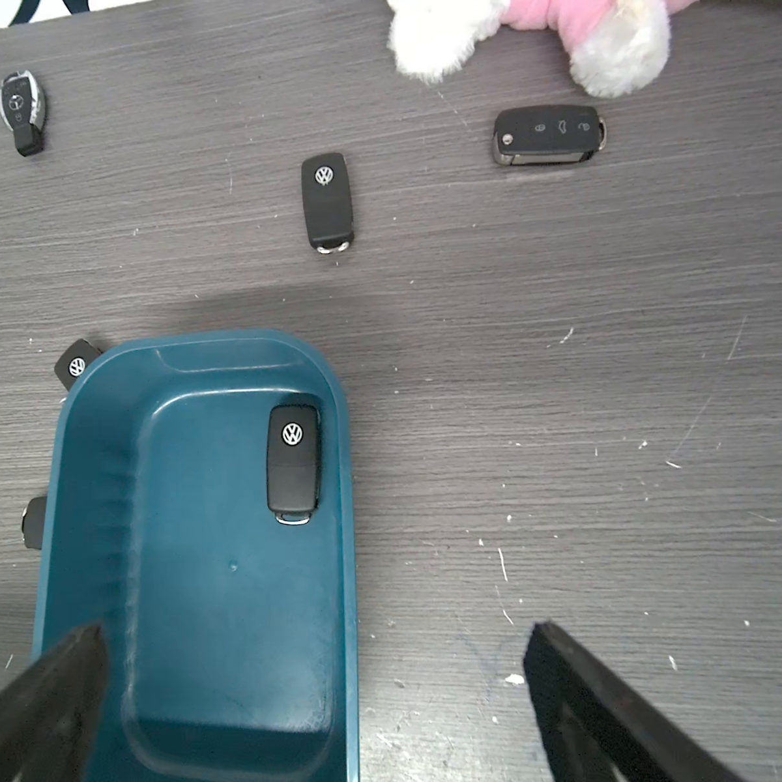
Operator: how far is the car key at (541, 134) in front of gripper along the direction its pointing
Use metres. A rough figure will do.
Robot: Roughly 0.27 m
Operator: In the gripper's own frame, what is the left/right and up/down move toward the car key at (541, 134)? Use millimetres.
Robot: Right by 137 mm / up by 101 mm
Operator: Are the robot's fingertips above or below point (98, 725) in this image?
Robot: Above
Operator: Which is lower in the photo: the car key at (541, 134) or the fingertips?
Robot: The fingertips
